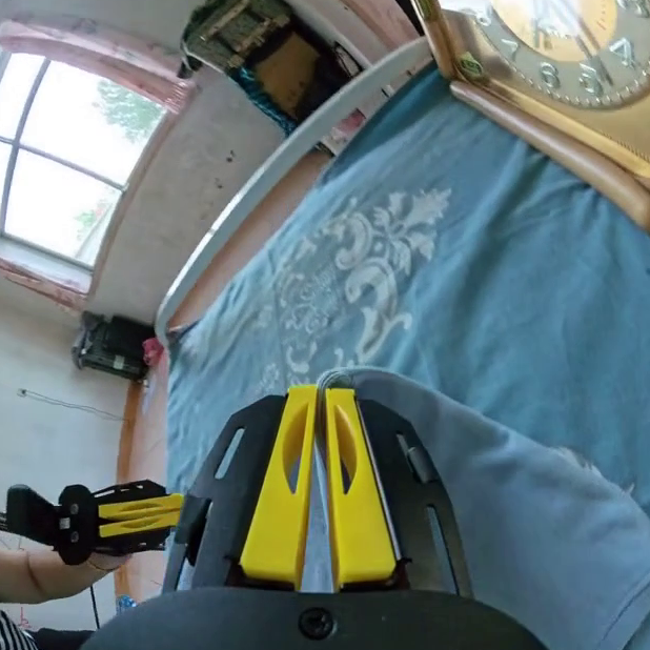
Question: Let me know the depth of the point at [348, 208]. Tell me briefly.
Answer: Close to 48.0 cm.

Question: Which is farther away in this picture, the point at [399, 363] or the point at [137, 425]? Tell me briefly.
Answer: The point at [137, 425].

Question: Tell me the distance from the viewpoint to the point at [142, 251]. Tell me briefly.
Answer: About 314.8 cm from the camera.

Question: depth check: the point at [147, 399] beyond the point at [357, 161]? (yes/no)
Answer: yes

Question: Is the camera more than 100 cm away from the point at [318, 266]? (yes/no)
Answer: no

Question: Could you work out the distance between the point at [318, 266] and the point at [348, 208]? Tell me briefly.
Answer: Looks like 11.1 cm.

